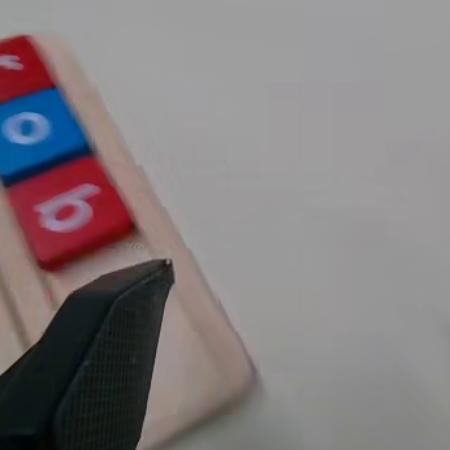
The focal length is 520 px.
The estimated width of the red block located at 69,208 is 0.032 m.
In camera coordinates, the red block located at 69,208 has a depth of 0.172 m.
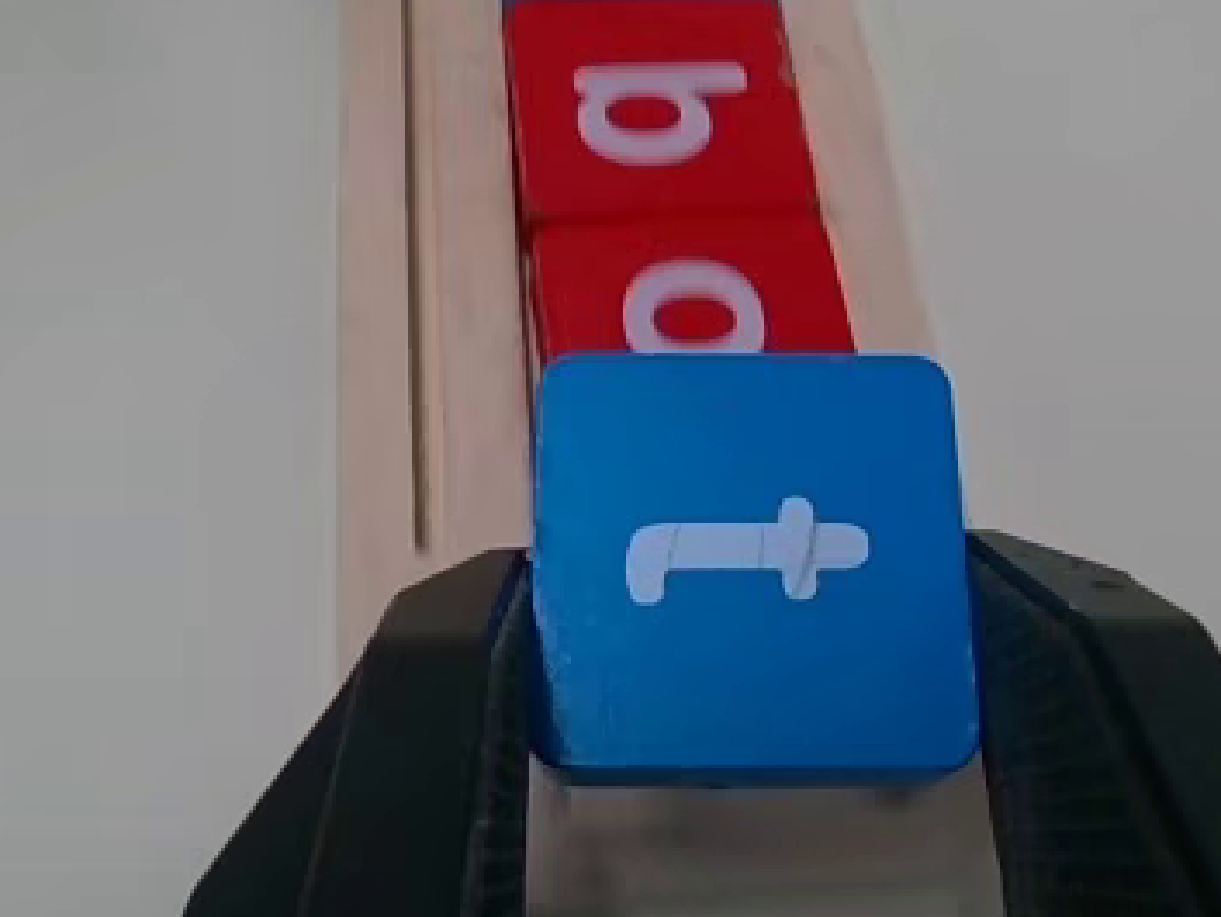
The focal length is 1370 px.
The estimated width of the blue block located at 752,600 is 0.031 m.
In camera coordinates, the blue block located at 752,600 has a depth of 0.096 m.
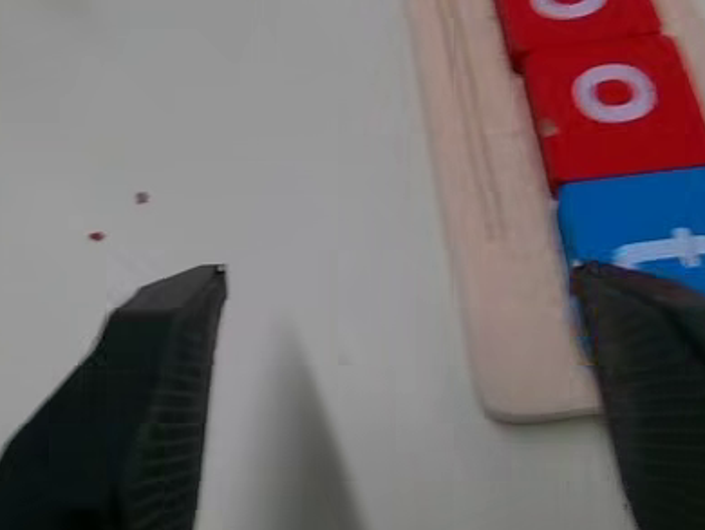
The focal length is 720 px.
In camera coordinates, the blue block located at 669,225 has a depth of 0.135 m.
